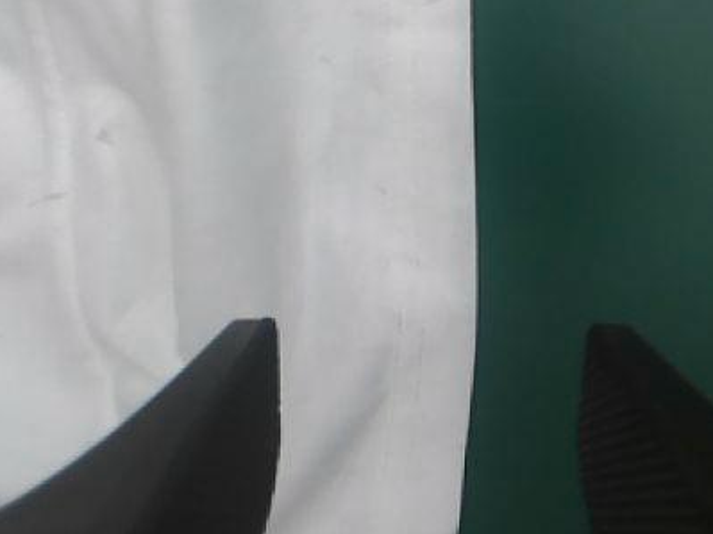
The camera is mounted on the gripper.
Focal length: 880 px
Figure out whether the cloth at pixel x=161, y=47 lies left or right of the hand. Left, no doubt.
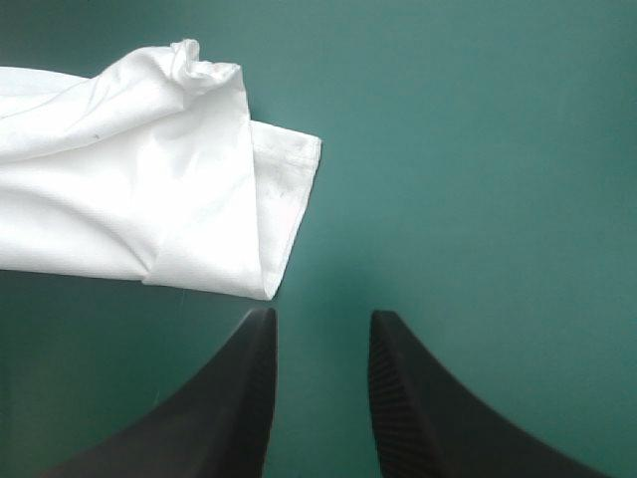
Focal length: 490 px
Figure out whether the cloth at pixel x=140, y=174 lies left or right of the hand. Left, no doubt.
